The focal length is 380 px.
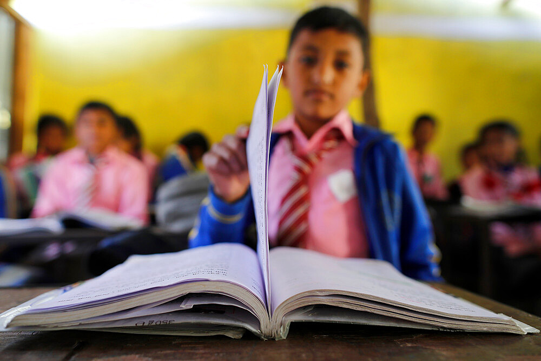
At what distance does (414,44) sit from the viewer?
4.83m

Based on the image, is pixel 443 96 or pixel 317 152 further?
pixel 443 96

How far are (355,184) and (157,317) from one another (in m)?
0.60

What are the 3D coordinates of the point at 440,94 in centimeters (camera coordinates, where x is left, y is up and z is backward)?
(-218, 110, -487)

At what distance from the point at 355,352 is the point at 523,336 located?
17cm

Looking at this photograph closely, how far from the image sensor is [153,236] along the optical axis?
36.7 inches

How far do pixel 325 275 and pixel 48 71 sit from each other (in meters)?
4.99

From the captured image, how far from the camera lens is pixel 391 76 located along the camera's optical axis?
15.8 ft

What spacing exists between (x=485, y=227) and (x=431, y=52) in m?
3.80

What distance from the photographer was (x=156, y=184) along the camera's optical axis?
3543mm

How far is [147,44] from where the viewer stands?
4.61 m

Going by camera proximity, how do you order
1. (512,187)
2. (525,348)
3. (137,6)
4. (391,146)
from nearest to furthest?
(525,348)
(391,146)
(512,187)
(137,6)

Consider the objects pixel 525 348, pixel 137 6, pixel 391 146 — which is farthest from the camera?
pixel 137 6

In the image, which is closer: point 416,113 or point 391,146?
point 391,146

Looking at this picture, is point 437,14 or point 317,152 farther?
point 437,14

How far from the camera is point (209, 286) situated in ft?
1.07

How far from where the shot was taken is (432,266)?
776mm

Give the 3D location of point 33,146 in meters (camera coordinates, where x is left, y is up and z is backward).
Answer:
(2.68, 0.39, -4.29)

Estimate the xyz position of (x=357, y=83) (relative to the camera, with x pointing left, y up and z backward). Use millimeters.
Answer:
(-217, 242, -947)

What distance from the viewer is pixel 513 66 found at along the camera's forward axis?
4961 millimetres

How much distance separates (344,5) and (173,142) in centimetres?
270

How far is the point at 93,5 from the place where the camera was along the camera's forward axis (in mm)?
4480

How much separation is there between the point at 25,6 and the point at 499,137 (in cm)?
488
